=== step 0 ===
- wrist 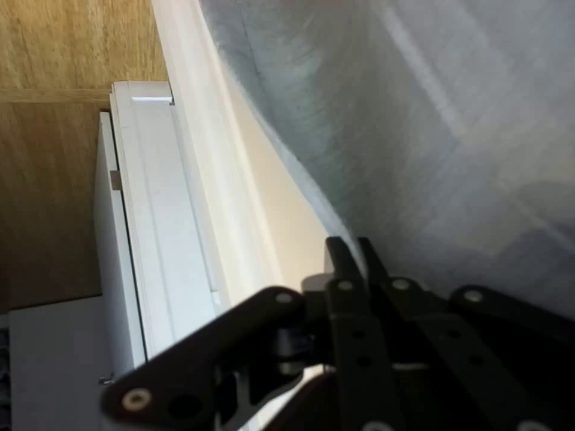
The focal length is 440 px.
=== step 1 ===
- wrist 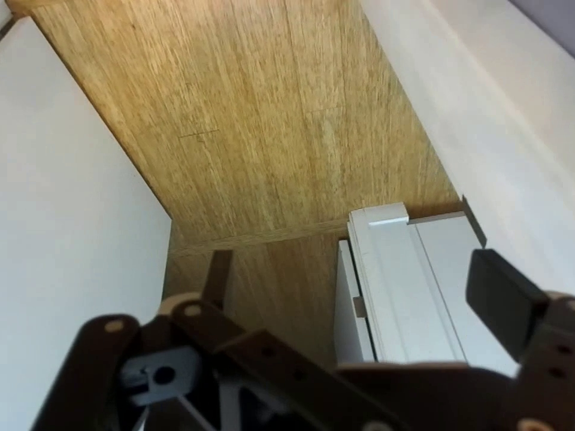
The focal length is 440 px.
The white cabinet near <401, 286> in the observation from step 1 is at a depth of 1.58 m.
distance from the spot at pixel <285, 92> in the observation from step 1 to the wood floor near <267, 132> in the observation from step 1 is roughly 0.17 m
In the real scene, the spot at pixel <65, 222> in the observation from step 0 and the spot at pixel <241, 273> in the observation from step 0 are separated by 2.66 m, point to point.
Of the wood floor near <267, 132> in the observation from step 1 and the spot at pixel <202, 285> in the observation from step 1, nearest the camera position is the wood floor near <267, 132> in the observation from step 1.
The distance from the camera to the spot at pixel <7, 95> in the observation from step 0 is 1.66 m.
